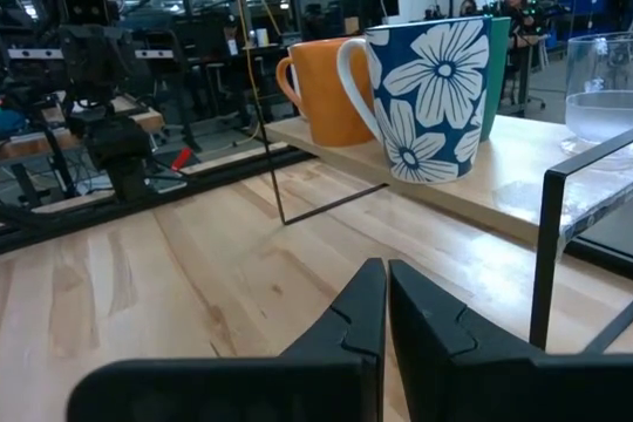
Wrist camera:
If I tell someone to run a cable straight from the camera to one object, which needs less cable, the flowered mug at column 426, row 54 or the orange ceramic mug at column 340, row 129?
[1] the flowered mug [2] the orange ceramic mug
[1] the flowered mug
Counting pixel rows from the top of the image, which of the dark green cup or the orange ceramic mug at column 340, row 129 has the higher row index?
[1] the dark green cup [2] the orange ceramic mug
[2] the orange ceramic mug
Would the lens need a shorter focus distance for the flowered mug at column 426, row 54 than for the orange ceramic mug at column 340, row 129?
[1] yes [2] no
[1] yes
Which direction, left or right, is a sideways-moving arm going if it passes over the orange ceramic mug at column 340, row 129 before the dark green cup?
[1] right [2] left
[1] right
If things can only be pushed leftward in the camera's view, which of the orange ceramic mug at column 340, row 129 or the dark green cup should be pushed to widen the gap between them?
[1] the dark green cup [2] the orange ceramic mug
[2] the orange ceramic mug
